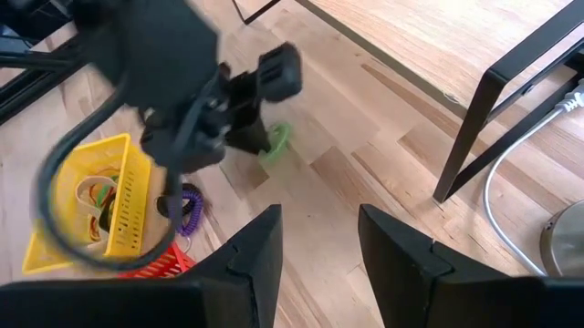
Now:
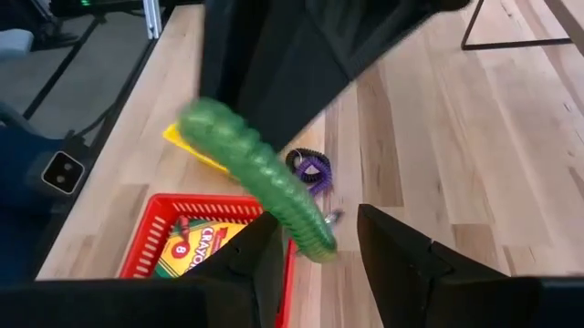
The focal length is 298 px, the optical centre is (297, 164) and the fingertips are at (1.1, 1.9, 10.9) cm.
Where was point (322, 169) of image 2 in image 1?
[191, 196]
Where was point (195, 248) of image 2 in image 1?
out of view
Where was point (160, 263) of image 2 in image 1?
out of view
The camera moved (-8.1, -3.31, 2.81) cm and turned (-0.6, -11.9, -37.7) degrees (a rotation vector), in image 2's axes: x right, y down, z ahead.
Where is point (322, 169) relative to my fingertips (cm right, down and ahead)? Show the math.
Match in image 1: (191, 196)
Lens distortion: small
With the camera's turn undone = (191, 196) rotated by (0.6, 11.9, 37.7) degrees = (256, 143)
Shift in x = 256 - 322 = -66 px
Pixels from centre = 256 - 297 = -41 px
Depth = (focal length · move right - pixels from centre · move ahead) / shift = (298 · (-8.1) - (-41) · 2.81) / (-66) = (-2413.8 - (-115.21)) / (-66) = -2298.59 / (-66) = 34.8 cm
Right of the camera = (x - centre x) · depth / focal length = (322 - 297) · 34.8 / 298 = 2.9 cm
Down from the camera = (y - centre y) · depth / focal length = (169 - 164) · 34.8 / 298 = 0.6 cm
Offset = (right, down, depth) - fingertips = (2.9, 0.6, 34.8) - (1.1, 1.9, 10.9) = (1.8, -1.3, 23.9) cm
Would closing now pinch that exact spot? no
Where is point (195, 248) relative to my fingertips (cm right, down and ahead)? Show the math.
Match in image 1: out of view, so can't triangulate
Estimated depth ≈ 28.1 cm
Right of the camera = (x - centre x) · depth / focal length = (195 - 297) · 28.1 / 298 = -9.6 cm
Down from the camera = (y - centre y) · depth / focal length = (248 - 164) · 28.1 / 298 = 7.9 cm
Offset = (right, down, depth) - fingertips = (-9.6, 7.9, 28.1) - (1.1, 1.9, 10.9) = (-10.7, 6.0, 17.2) cm
Would closing now pinch that exact spot? no
